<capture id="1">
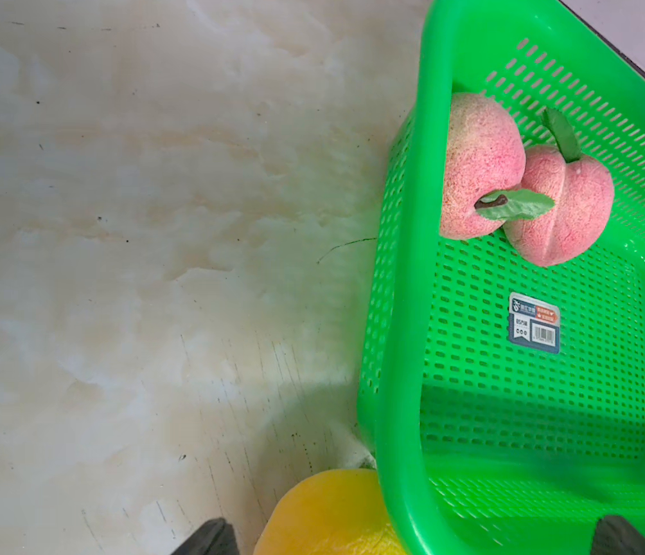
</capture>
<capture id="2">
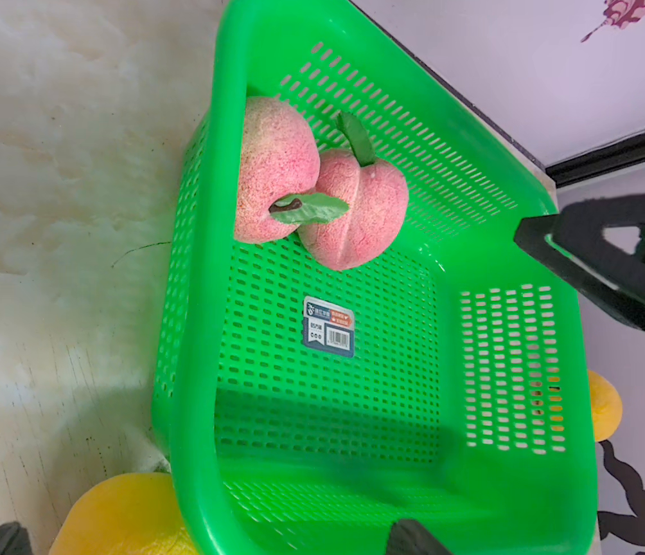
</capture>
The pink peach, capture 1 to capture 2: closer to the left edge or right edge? left edge
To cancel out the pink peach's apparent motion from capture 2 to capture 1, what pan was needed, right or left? right
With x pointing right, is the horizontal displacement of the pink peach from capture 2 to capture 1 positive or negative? positive
